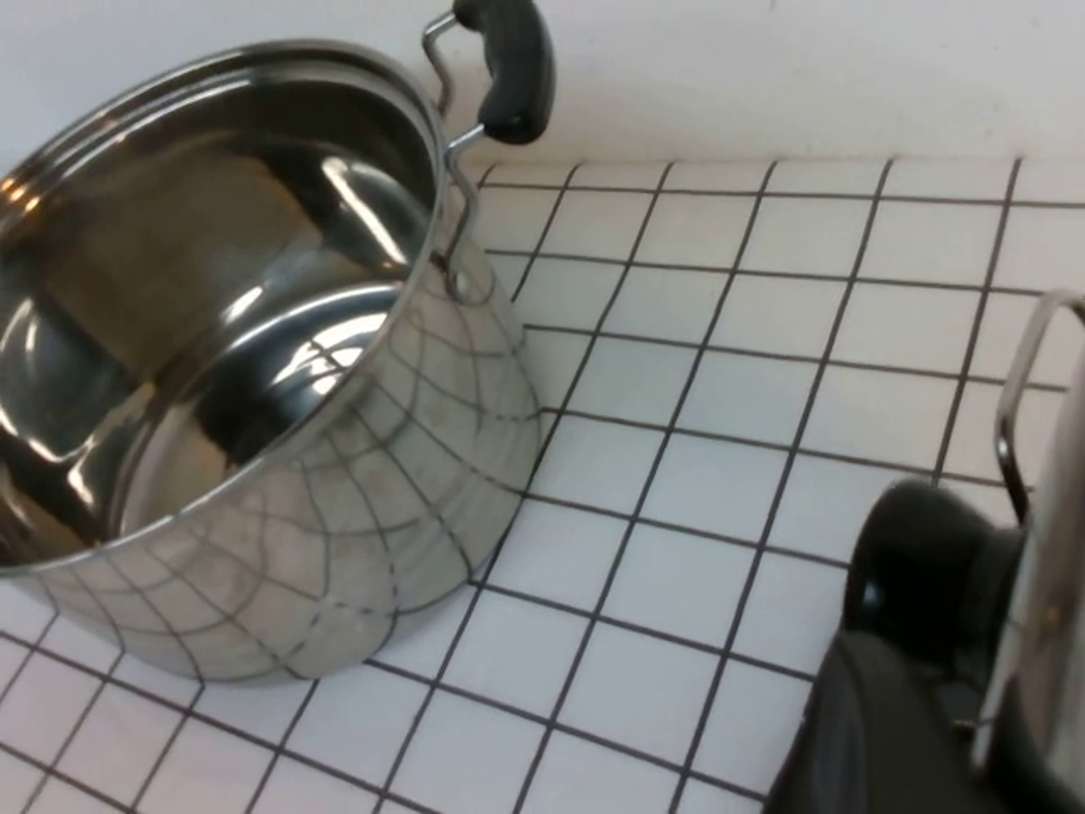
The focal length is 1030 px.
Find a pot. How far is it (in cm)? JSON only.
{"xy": [268, 407], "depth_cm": 47.0}
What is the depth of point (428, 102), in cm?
34.7
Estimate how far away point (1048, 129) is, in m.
0.410
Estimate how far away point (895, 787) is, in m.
0.083
